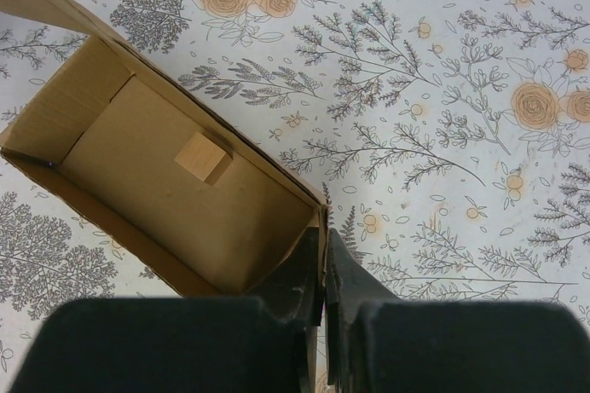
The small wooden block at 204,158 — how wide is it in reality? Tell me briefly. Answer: The breadth of the small wooden block at 204,158 is about 30 millimeters.
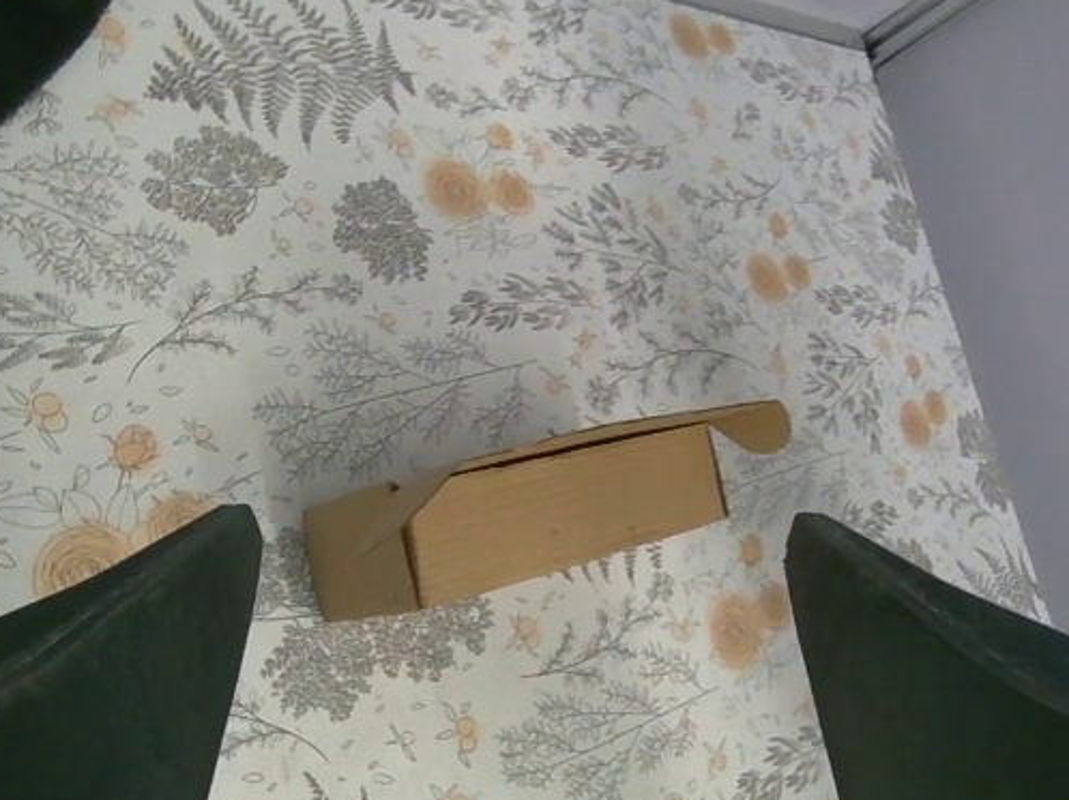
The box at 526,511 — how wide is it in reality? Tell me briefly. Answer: The breadth of the box at 526,511 is about 54 millimeters.
